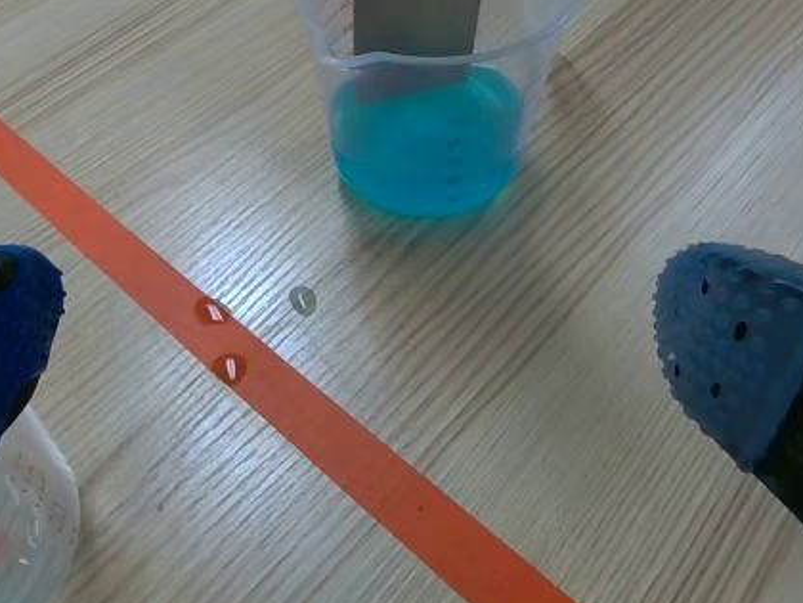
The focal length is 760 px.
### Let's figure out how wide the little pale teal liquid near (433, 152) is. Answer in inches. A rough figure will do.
Around 3 inches

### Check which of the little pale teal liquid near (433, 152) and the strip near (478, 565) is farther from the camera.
The little pale teal liquid

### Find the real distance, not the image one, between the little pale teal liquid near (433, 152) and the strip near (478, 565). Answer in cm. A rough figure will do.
Around 13 centimetres

